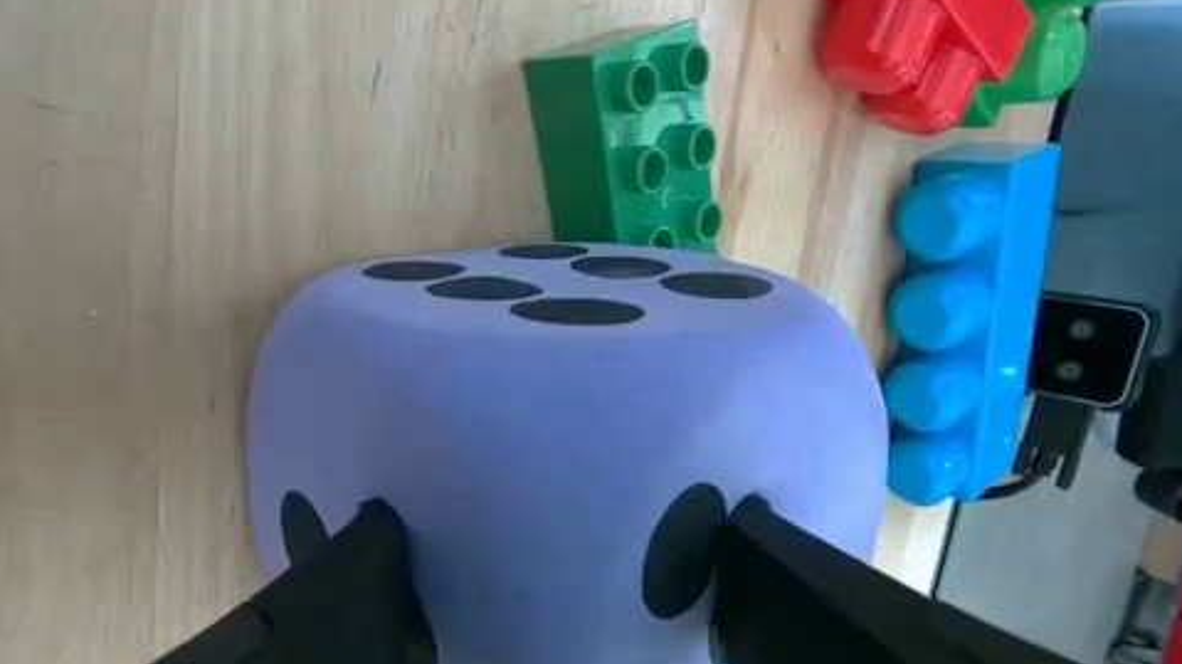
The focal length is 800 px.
Depth-wise, the blue brick or the die at pixel (561, 393): which comes first?
Options: the die | the blue brick
Answer: the die
Measure the blue brick for me, longest side.
Options: 7.4 cm | 12.4 cm | 2.6 cm | 4.4 cm
Answer: 12.4 cm
Between the blue brick at pixel (973, 220) and the die at pixel (561, 393), what's the distance?
Options: 21.3 cm | 46.8 cm | 9.7 cm | 102.6 cm
Answer: 21.3 cm
